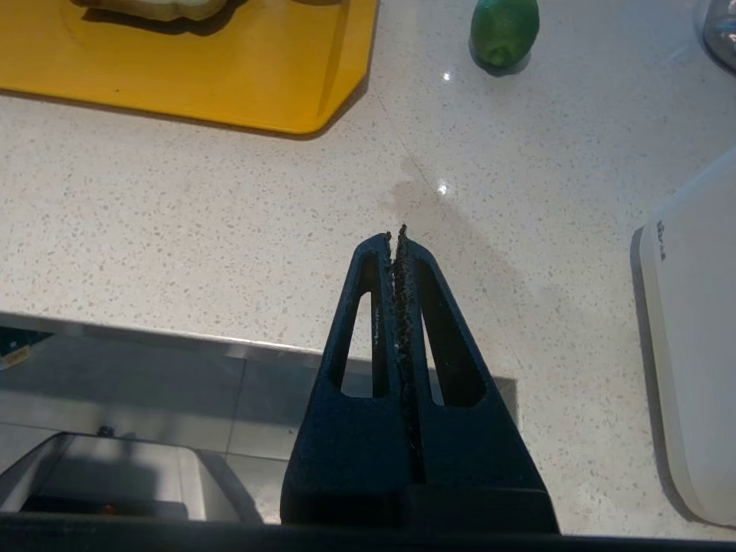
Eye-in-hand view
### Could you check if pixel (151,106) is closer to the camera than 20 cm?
Nope.

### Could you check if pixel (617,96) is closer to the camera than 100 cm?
Yep.

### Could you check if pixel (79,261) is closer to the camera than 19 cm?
Nope.

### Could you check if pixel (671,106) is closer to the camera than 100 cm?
Yep.

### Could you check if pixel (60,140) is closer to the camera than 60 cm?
Yep.

